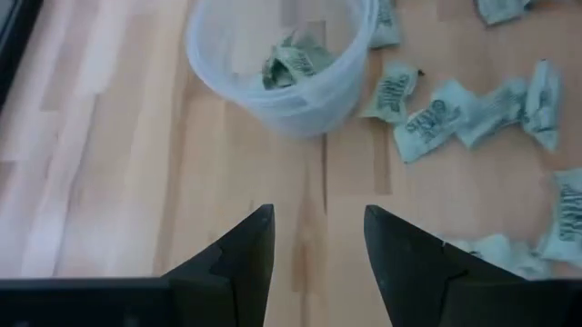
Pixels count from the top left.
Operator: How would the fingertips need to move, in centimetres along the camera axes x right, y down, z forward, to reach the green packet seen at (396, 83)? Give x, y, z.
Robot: (6.4, -8.0, 10.2)
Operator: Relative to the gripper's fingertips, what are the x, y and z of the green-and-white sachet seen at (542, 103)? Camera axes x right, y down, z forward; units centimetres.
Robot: (14.0, -5.8, 6.6)
